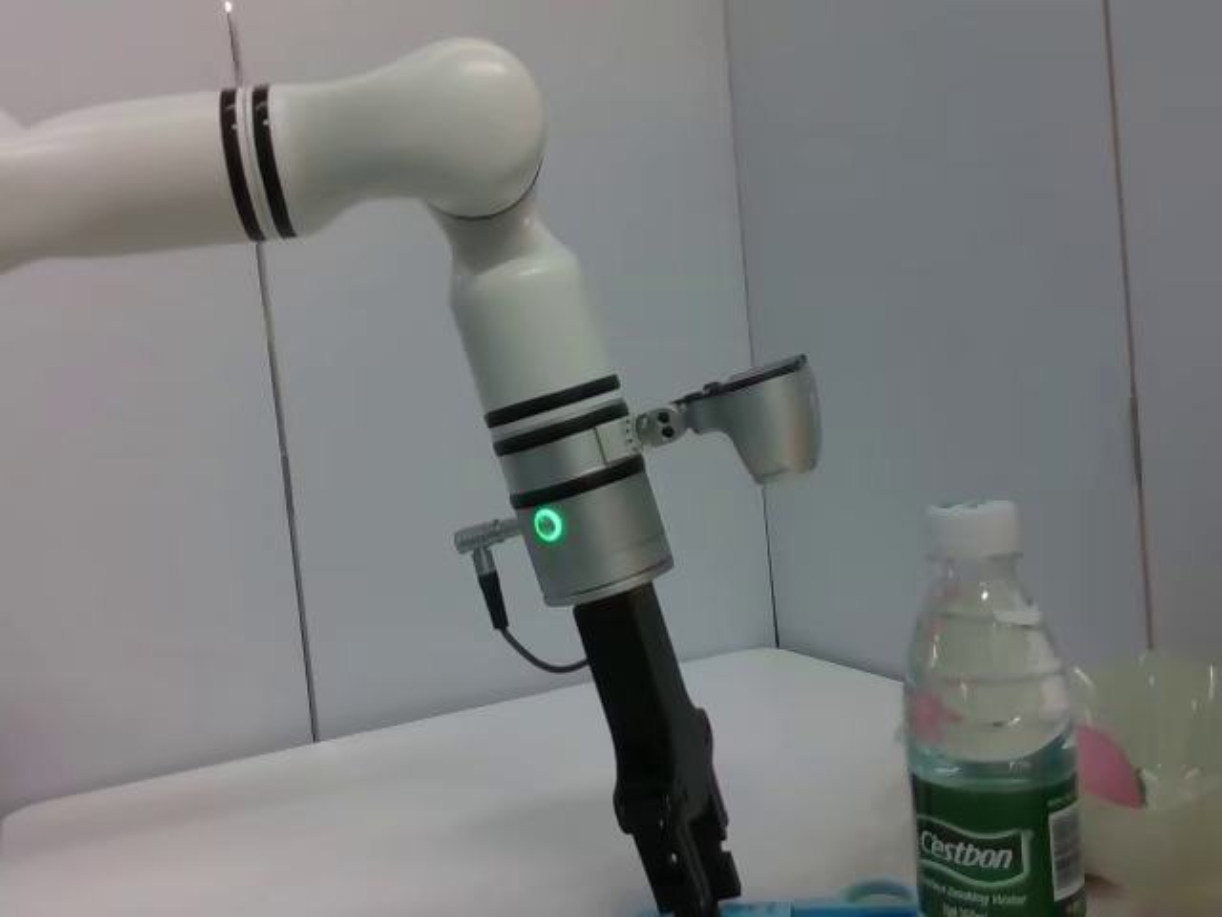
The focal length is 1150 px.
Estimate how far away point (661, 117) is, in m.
0.947
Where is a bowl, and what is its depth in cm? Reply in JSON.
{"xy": [1156, 705], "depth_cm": 61.0}
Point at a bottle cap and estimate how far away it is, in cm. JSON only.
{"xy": [965, 530], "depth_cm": 41.4}
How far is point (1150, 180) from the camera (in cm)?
62.4
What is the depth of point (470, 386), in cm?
89.3
